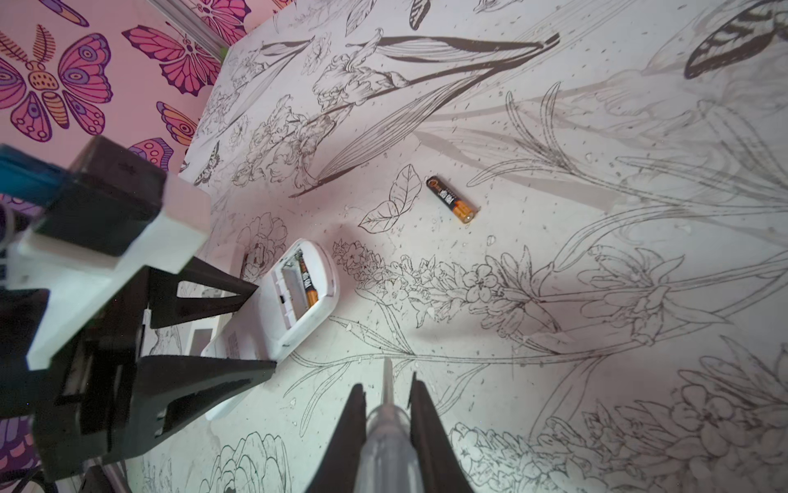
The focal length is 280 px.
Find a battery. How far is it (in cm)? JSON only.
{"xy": [463, 211], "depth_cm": 18.2}
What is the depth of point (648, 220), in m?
0.14
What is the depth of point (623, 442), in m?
0.12
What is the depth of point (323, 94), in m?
0.34
